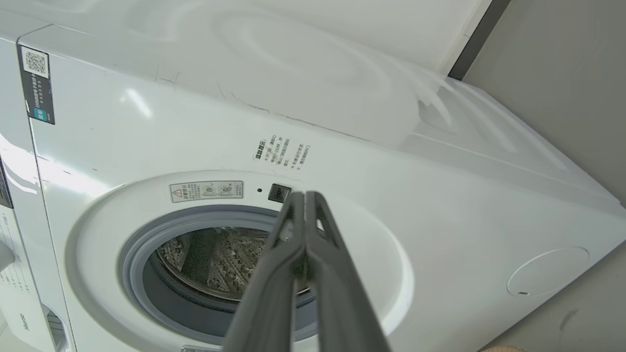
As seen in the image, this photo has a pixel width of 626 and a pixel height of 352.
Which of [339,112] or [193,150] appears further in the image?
[339,112]

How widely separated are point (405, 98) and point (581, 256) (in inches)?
12.85

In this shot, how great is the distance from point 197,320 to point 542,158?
0.62 m

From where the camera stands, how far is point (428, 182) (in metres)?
0.33

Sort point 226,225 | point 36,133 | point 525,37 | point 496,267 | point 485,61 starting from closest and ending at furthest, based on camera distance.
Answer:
1. point 36,133
2. point 226,225
3. point 496,267
4. point 525,37
5. point 485,61

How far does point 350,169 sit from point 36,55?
0.936 feet

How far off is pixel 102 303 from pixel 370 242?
16.63 inches

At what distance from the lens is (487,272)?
43.0cm

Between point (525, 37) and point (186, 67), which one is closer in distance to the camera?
point (186, 67)

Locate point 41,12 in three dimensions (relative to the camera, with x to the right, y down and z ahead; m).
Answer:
(-0.257, -0.155, 0.281)

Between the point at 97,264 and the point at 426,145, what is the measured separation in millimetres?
449

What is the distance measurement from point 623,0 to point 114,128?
77.4 cm

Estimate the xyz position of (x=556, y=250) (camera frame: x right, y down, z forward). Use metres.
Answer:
(0.320, 0.098, 0.413)

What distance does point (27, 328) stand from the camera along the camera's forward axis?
49.0 cm

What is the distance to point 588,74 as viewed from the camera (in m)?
0.55

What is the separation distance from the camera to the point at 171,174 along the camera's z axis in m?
0.31

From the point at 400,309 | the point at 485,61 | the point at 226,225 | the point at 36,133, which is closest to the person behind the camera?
the point at 36,133

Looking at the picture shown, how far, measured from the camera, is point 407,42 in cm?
83.9

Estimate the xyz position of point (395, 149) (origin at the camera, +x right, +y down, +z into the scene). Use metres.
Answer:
(0.080, -0.026, 0.310)

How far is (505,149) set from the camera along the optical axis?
1.455ft

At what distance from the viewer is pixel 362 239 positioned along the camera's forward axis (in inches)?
16.03

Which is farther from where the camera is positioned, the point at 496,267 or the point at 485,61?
the point at 485,61

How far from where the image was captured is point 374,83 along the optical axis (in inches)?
19.23
